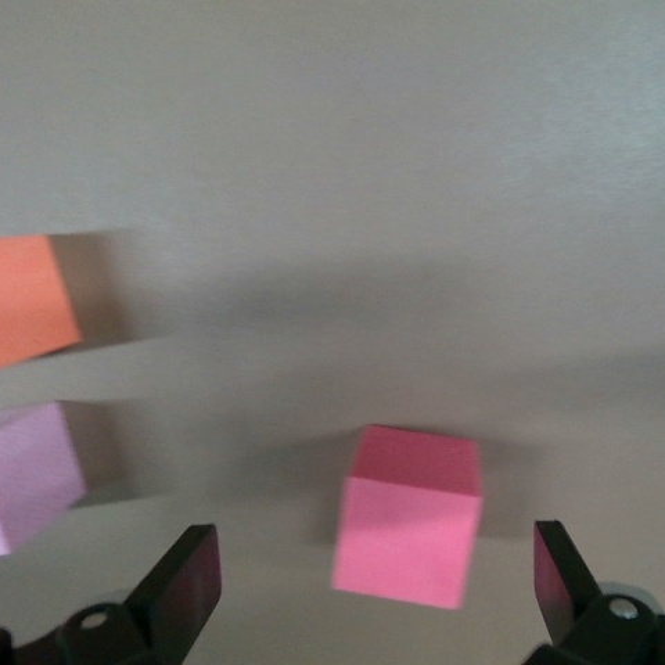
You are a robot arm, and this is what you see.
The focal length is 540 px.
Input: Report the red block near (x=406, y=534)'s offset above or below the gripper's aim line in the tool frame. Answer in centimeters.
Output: Down 3.8 cm.
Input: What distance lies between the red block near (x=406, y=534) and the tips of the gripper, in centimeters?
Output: Roughly 8.2 cm.
